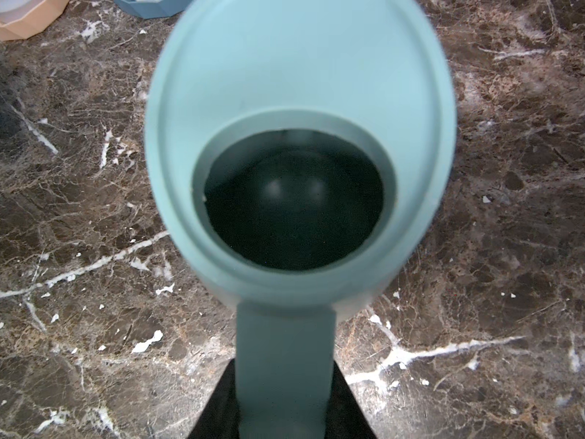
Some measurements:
How far off is pixel (557, 337) from pixel (81, 251)? Measure in millimeters. No need to be exact.
Answer: 425
Camera distance of pixel (81, 251)? Measure in millimeters. No need to be exact.
Answer: 227
Relative to the camera, is pixel (448, 277) farther off than pixel (534, 85)?
Answer: no
nearer the camera? pixel (238, 379) or pixel (557, 337)
Answer: pixel (238, 379)
how far away is pixel (2, 240) from the camera in this shot
Measure in millimeters. No need to be exact.
Answer: 229
What is the distance between pixel (238, 379) and pixel (448, 277), measured point to point? Measure in millimeters. No need to be exact.
Answer: 214
